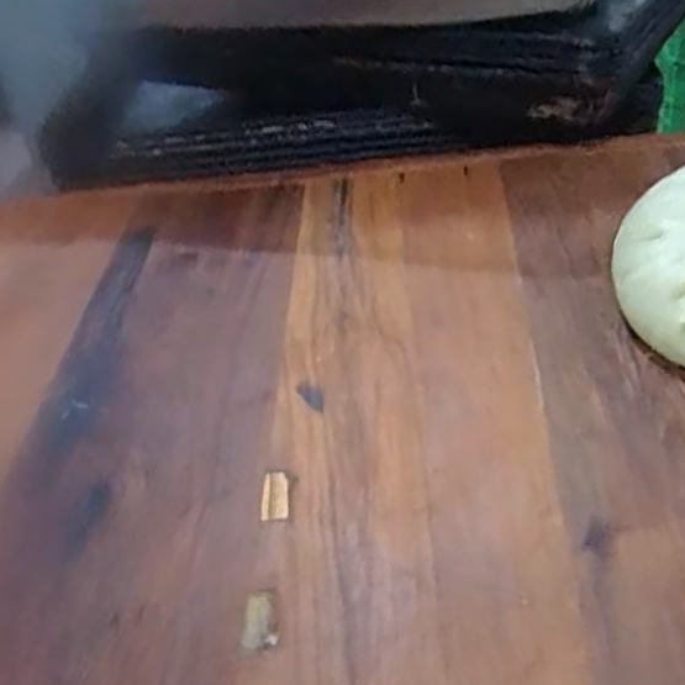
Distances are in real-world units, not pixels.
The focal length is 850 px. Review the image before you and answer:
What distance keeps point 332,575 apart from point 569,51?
19.54 inches

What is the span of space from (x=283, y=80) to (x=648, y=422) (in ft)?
1.753

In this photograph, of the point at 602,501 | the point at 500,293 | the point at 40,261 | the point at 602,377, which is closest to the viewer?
the point at 602,501

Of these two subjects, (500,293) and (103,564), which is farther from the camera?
(500,293)

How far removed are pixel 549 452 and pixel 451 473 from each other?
60 mm

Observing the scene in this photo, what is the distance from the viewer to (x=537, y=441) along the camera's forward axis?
0.498 meters

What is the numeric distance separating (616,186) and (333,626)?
0.456 meters

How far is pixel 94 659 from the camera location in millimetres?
417

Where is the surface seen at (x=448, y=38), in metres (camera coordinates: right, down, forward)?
(0.092, -0.258, 0.748)

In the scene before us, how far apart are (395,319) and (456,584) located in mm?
232

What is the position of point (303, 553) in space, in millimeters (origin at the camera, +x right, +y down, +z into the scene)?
(-21, 114, 455)

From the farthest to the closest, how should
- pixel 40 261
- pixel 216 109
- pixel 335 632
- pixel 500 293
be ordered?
1. pixel 216 109
2. pixel 40 261
3. pixel 500 293
4. pixel 335 632

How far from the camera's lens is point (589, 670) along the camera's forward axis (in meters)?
0.373

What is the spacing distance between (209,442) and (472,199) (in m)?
0.334

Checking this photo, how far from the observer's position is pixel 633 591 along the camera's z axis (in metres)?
0.401

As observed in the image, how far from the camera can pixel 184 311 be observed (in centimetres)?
66.7

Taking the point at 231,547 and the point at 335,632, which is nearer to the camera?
the point at 335,632

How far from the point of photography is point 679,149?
734mm

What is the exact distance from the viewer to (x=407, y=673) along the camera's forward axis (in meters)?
0.386

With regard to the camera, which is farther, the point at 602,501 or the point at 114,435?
the point at 114,435

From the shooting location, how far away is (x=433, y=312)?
0.610 meters

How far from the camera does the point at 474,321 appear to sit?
1.954ft

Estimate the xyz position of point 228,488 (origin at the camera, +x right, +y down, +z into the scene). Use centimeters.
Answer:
(-6.6, 8.6, 50.7)
